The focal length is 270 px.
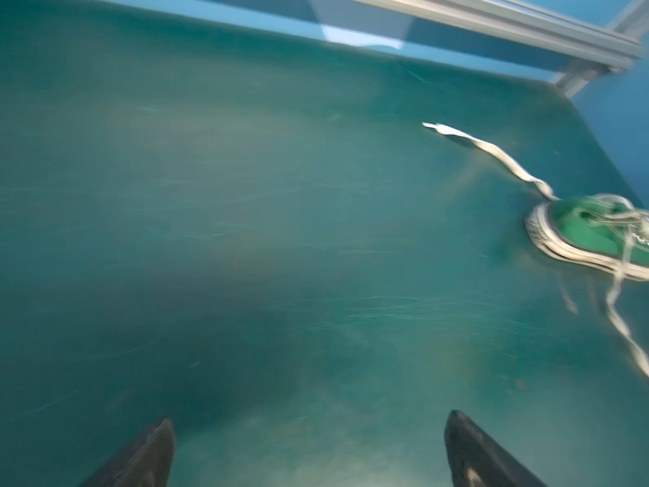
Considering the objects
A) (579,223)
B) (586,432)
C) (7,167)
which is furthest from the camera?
(579,223)

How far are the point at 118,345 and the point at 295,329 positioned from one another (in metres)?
0.110

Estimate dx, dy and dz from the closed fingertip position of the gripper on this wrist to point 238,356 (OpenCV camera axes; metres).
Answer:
(-0.050, 0.012, 0.081)

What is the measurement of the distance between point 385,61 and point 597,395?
426 millimetres

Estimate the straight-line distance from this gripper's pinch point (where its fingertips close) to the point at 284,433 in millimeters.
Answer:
93

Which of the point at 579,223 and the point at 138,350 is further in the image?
the point at 579,223

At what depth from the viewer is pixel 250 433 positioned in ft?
0.513

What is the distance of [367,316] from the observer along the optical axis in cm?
21.8

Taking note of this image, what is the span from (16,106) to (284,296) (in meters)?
0.230

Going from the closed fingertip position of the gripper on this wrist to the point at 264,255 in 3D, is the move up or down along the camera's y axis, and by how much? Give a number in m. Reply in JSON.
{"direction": "up", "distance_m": 0.048}

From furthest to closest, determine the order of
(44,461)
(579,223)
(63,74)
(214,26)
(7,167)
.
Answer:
(579,223) > (214,26) > (63,74) > (7,167) > (44,461)

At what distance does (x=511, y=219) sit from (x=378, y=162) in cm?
18.1

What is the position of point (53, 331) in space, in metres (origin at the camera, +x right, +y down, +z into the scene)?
(-0.154, 0.046, 0.141)

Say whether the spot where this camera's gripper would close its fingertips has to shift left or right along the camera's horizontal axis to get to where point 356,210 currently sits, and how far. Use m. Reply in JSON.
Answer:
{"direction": "right", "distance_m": 0.036}

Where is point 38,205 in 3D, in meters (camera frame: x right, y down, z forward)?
(-0.185, -0.023, 0.165)

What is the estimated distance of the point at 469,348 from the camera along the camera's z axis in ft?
0.792

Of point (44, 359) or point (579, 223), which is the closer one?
point (44, 359)

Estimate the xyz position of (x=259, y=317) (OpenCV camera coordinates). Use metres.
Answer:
(-0.046, 0.049, 0.187)

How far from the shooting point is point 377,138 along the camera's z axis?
12.38 inches

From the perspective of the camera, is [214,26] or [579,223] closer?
[214,26]

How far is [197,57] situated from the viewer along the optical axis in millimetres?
268

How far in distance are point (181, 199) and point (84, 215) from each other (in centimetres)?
6.1

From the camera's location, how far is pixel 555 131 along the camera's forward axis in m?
0.493

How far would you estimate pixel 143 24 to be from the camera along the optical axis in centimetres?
26.1

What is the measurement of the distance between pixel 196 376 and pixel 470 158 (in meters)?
0.378

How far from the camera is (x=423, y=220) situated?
0.286m

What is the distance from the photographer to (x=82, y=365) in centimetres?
14.0
